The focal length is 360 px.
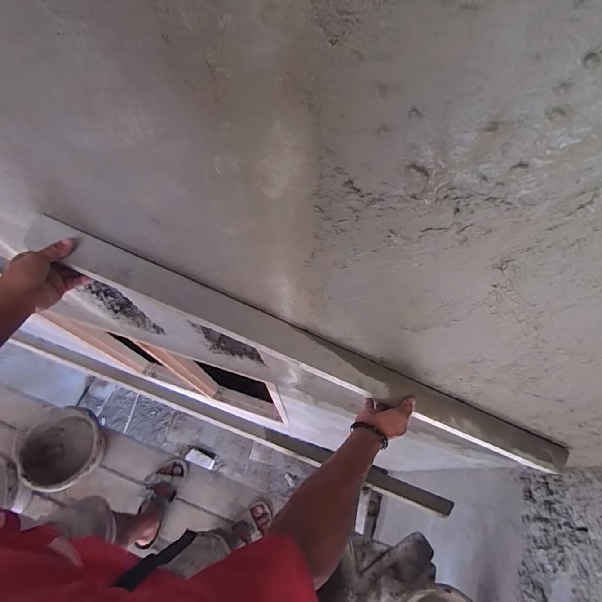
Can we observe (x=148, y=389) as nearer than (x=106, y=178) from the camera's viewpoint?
No

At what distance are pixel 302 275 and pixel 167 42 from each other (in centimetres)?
27.8

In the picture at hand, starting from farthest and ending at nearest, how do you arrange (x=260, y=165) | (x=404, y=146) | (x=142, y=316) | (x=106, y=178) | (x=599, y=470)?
(x=142, y=316)
(x=599, y=470)
(x=106, y=178)
(x=260, y=165)
(x=404, y=146)

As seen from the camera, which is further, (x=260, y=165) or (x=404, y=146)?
(x=260, y=165)

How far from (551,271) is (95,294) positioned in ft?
3.569

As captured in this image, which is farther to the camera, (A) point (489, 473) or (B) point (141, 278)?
(A) point (489, 473)

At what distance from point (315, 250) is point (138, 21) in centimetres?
23.9

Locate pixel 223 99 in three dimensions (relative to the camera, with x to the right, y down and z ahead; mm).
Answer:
(-56, -145, 258)

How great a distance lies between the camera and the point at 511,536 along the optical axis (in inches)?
41.41

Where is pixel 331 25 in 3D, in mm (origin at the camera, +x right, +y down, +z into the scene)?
(16, -146, 190)

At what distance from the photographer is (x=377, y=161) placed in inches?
10.18

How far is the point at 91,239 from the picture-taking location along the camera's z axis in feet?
1.876

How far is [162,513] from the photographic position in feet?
3.964

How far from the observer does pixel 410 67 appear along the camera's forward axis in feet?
0.642

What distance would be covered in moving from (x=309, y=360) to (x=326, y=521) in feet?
0.834

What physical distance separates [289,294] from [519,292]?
290mm

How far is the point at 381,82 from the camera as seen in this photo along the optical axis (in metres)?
0.208

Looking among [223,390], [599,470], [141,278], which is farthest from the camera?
[223,390]

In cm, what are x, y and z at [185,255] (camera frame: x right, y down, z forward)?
(-16.7, -6.6, 52.0)

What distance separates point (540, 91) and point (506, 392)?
527 mm

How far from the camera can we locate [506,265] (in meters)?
0.318

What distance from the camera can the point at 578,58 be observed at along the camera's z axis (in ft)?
0.548

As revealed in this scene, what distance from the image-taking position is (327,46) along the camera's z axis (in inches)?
7.89
